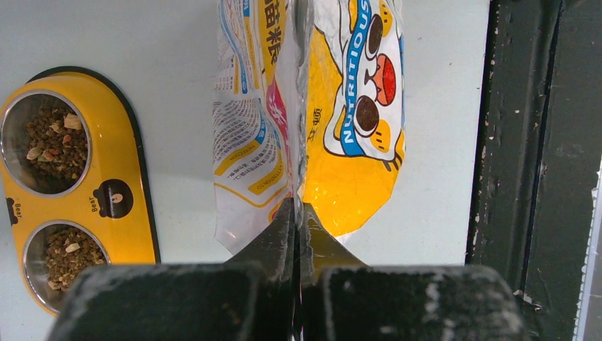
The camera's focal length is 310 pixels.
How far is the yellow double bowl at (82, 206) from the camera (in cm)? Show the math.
Physical size ≈ 18.5 cm
Edge pixels: (6, 200), (142, 175)
Size in the image = √((142 - 6)² + (200 - 175)²) = 138 px
Distance from the camera = focal length · physical size / size in the image = 310 · 18.5 / 138 = 41.6 cm
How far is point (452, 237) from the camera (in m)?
0.369
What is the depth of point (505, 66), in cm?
33.6
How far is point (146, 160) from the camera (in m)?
0.421
